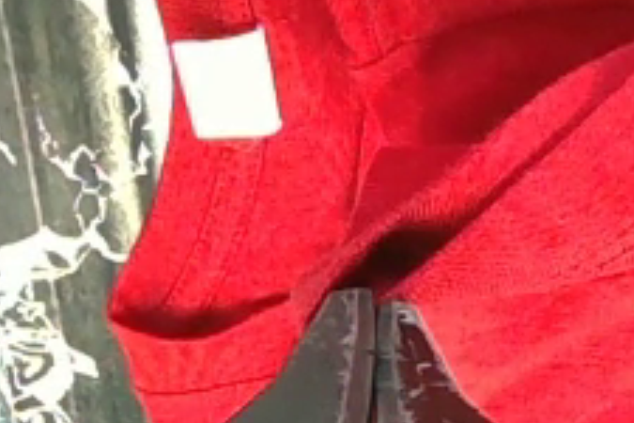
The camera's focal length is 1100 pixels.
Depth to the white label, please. Approx. 25.3 cm
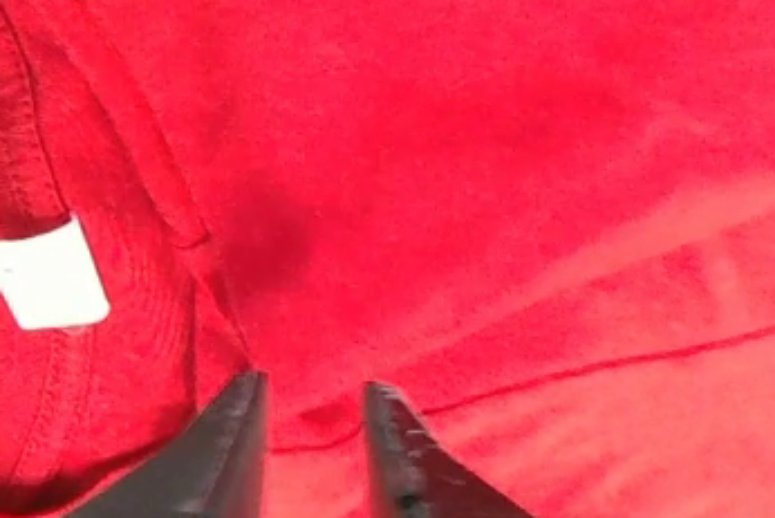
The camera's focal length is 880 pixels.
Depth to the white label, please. Approx. 19.1 cm
